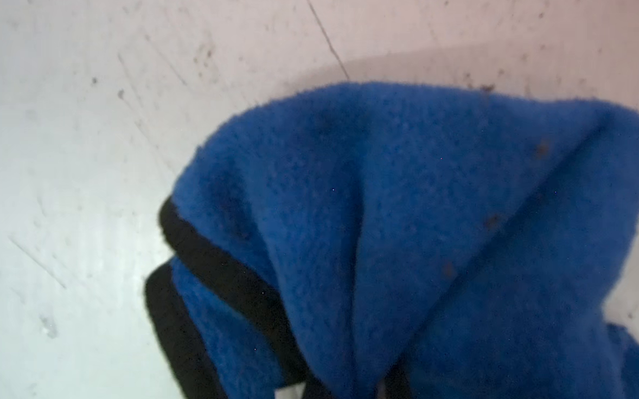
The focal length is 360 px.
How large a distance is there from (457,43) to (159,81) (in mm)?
74

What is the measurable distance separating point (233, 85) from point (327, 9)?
1.14 inches

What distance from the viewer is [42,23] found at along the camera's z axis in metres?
0.099

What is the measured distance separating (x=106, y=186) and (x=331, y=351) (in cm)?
7.2

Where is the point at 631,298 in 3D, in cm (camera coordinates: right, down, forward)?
(7.9, 2.3, 8.4)

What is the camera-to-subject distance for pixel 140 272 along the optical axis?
10.9cm

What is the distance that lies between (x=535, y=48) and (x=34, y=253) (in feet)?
0.458

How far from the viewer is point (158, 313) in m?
0.100

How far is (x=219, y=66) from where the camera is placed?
0.092 m

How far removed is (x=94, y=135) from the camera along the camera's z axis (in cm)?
10.3

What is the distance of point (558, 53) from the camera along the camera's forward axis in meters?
0.074

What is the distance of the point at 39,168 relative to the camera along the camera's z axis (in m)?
0.108

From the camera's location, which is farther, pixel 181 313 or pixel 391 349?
pixel 181 313

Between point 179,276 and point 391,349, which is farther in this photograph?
point 179,276

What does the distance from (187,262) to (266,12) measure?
59 mm

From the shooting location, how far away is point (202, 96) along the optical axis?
9.4 centimetres

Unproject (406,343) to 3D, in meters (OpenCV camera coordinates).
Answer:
(0.019, 0.028, 0.078)

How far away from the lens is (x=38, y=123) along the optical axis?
0.105 meters

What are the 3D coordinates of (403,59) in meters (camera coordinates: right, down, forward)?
(0.020, -0.031, 0.082)

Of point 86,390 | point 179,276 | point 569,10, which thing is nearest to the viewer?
point 569,10

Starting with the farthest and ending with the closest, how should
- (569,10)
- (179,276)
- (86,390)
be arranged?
(86,390) > (179,276) > (569,10)

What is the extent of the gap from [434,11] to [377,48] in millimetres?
16

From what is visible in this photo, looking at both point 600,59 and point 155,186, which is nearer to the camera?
point 600,59
